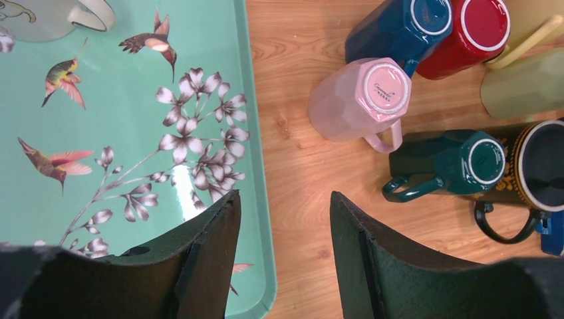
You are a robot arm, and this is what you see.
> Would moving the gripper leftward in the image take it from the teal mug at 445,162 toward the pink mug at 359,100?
Yes.
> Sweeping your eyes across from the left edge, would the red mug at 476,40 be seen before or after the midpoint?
After.
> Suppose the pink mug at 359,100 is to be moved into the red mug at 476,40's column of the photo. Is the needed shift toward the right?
Yes.
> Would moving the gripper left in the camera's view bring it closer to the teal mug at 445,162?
No.
